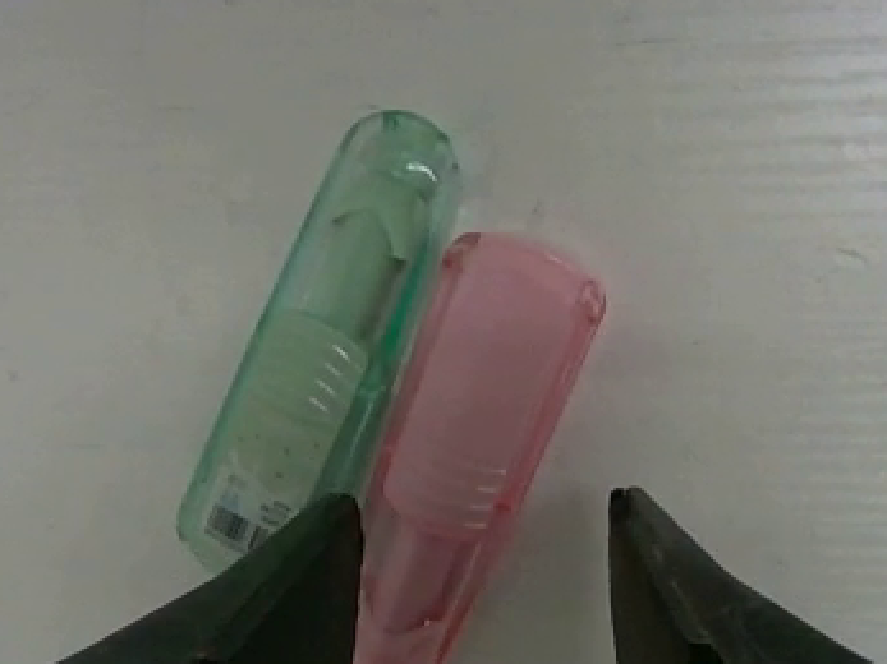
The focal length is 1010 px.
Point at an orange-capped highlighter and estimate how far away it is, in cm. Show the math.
Location: (509, 323)
Edges: (381, 446), (520, 504)
Size in pixels = √((520 - 381)² + (504 - 446)²) = 151 px
Actual size ≈ 2.6 cm
Distance = focal length × actual size / size in pixels = 1010 × 2.6 / 151 = 17.4 cm
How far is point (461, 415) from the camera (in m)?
0.171
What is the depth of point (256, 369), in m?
0.175
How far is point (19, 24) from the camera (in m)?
0.189
